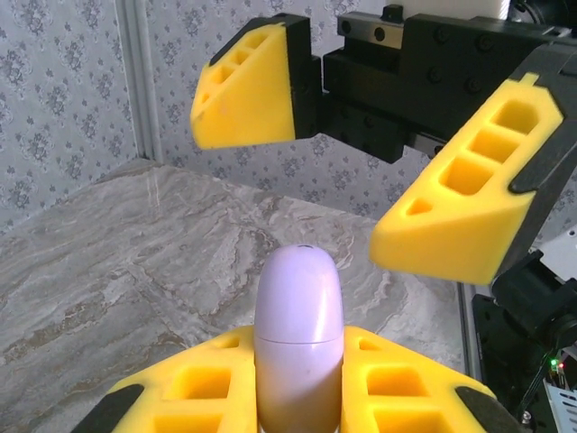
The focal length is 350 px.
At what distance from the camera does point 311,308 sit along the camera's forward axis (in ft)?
0.235

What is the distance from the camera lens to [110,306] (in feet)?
1.539

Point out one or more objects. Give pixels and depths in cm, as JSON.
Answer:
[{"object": "lavender charging case", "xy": [297, 334], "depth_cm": 6.9}]

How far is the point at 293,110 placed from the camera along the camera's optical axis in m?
0.185

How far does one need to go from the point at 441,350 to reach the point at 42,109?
73.4 centimetres

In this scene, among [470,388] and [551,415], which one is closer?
[470,388]

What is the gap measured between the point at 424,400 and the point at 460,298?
56.0cm

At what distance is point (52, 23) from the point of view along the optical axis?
579 mm

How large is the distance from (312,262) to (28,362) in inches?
18.08

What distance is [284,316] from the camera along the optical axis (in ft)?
0.233

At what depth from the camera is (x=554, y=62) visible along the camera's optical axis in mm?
100

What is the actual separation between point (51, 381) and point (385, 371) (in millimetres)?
438

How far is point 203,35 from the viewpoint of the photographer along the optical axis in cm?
71.5

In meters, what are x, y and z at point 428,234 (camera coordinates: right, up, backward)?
(0.035, -0.004, -0.087)

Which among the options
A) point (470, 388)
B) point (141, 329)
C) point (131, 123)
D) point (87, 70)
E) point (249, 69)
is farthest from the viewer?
point (131, 123)

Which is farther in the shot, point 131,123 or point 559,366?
point 131,123

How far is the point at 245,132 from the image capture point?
17.6cm

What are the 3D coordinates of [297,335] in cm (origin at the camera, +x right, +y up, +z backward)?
(0.2, -2.3, -6.9)
